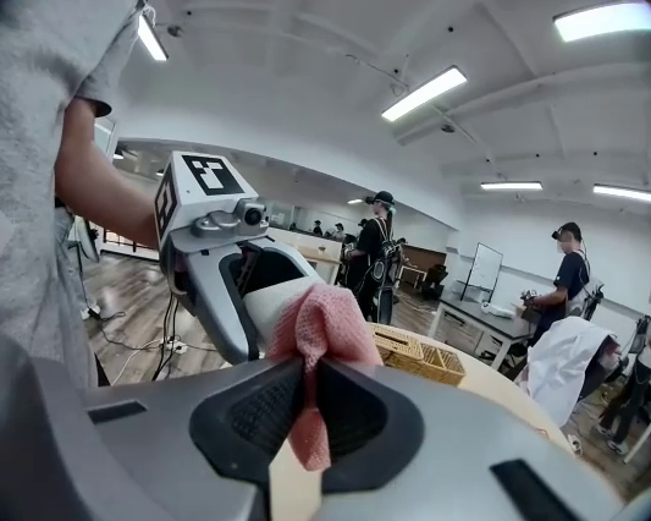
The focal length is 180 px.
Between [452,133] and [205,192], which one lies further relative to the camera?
[452,133]

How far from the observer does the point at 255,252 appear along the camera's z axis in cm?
18.0

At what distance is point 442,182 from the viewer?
399.9 centimetres

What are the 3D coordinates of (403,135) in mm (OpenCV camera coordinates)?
(1592, -2517, 3189)

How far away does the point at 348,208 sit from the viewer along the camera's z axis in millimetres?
5140

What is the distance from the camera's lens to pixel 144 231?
0.162m

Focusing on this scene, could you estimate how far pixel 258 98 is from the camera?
2.520 metres

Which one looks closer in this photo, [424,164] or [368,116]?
[368,116]

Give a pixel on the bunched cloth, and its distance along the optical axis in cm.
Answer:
(320, 333), 10.2 cm

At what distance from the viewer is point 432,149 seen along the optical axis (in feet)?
11.155

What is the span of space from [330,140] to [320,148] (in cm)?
26.1

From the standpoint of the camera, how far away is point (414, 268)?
517.7 centimetres

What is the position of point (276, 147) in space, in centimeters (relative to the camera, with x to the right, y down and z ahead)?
(-83.1, -197.8, 287.3)

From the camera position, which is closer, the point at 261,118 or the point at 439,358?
the point at 439,358

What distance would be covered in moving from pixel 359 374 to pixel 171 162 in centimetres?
20.6

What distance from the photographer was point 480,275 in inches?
133.20

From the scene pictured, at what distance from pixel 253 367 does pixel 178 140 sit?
3983 millimetres

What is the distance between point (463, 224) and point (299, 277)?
5.798m
